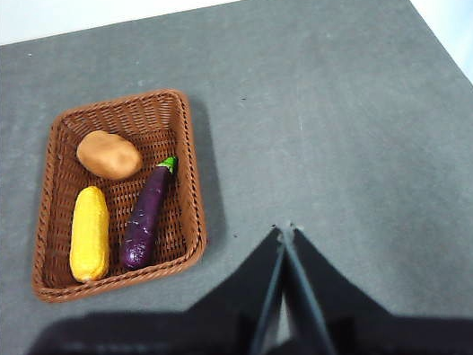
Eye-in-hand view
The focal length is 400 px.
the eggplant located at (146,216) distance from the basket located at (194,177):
2.9 in
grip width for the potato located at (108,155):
2.3 in
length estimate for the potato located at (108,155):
3.3 in
